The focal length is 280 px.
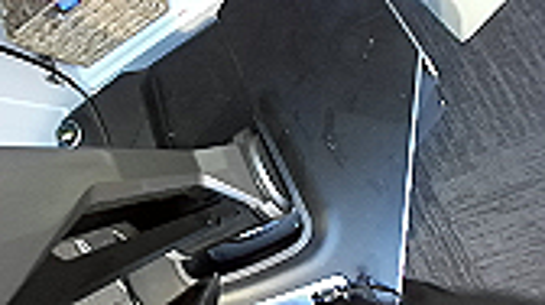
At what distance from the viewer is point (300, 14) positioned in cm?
42.7

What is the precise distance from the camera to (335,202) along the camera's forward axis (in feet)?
1.245

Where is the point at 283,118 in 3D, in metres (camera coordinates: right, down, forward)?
(0.028, -0.054, 0.418)

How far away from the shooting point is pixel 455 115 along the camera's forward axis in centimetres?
60.2

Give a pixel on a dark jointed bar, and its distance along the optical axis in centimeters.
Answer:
(98,183), 15.7 centimeters

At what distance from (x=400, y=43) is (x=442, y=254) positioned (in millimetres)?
473

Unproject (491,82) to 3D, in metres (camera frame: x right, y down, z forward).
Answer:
(0.472, -0.151, 0.584)

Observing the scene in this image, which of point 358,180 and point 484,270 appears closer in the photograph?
point 358,180

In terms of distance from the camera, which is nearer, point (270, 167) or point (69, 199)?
point (69, 199)

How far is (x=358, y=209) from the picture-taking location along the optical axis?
1.211 feet

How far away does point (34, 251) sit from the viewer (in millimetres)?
113

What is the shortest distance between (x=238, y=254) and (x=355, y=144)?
0.818 ft

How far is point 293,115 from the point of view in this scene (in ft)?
1.355

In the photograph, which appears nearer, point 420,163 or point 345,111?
point 345,111

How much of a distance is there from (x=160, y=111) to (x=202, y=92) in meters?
0.093

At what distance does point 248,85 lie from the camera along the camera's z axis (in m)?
0.445

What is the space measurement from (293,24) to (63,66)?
0.655 meters

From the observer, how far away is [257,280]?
40.0cm
